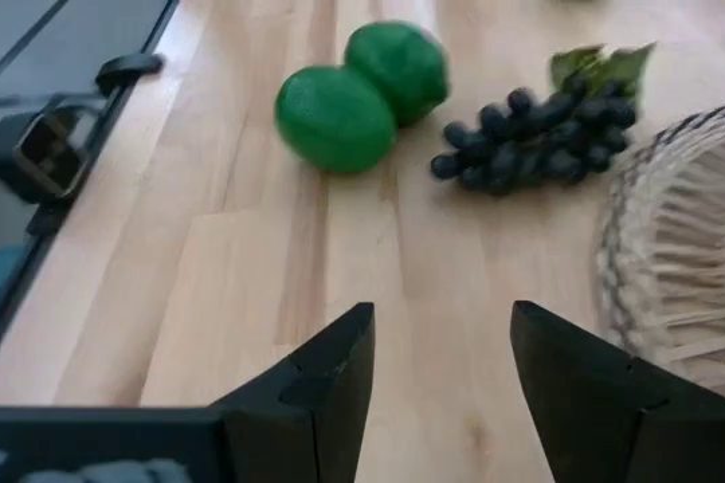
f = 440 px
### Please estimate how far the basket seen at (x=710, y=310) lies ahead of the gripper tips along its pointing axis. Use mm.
99mm

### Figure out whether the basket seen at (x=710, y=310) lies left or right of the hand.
Right

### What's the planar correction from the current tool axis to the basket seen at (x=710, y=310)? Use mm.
Right 149mm, down 54mm

